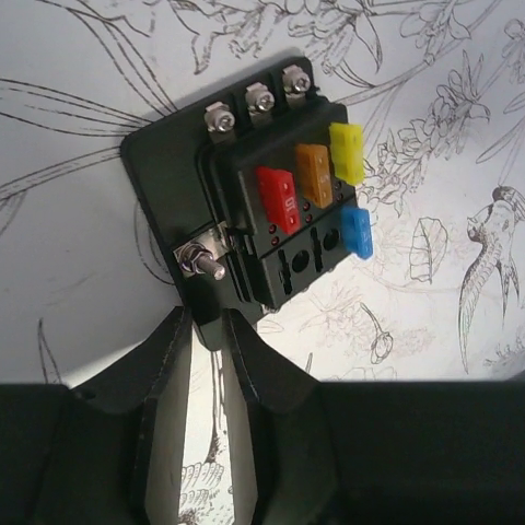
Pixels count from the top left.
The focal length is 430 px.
Which way is the fuse box @ (245,177), left or right of the gripper jaws?
[A] right [B] left
[A]
How much approach distance remains between the fingertips and the fuse box @ (245,177) in meters?
0.014 m
Along the approach direction, how far must the gripper still advance to reach the small blue fuse @ (357,235)?
[A] 0.034 m [B] 0.021 m
[B]
Is the gripper pointing at the small blue fuse @ (357,235) tightly enough, meaning within 0.036 m?
[A] No [B] Yes
[A]
